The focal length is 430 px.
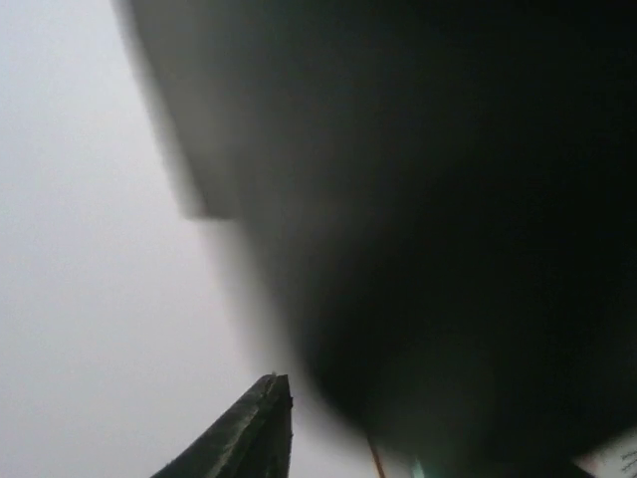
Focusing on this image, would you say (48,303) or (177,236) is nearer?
(177,236)

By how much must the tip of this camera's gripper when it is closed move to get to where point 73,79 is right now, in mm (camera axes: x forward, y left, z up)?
(246, 194, 154)

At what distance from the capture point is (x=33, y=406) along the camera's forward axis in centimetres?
43.5

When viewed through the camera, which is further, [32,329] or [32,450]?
[32,450]

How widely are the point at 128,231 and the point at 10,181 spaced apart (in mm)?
101

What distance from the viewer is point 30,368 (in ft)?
1.400

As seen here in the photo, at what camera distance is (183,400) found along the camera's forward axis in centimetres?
42.2

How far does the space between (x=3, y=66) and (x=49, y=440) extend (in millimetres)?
340

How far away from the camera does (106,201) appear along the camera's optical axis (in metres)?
0.383

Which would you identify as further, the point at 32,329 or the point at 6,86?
the point at 32,329

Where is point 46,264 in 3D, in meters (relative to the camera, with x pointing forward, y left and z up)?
(0.403, 0.239, -0.022)

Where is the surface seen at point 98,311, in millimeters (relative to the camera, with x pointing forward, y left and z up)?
(411, 199, -66)

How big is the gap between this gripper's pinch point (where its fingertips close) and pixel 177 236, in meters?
0.319

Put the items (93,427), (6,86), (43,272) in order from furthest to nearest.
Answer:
(93,427), (43,272), (6,86)

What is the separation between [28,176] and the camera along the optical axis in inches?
14.95

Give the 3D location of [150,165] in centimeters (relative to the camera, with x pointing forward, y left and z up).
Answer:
(36.3, 13.5, 5.9)

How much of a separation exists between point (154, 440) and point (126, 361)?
3.30 inches

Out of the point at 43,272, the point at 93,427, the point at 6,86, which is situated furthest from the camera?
the point at 93,427

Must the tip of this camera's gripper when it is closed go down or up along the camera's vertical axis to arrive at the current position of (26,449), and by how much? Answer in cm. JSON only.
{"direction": "down", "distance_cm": 17.0}

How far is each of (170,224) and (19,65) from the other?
0.154 metres

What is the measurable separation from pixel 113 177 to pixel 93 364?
0.180 m

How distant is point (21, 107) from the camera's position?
1.155 feet

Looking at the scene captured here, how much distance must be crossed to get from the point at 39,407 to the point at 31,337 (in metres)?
0.073

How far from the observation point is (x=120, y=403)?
1.404 feet

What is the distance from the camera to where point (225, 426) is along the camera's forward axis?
6.8 cm

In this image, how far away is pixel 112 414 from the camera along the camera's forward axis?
16.96 inches
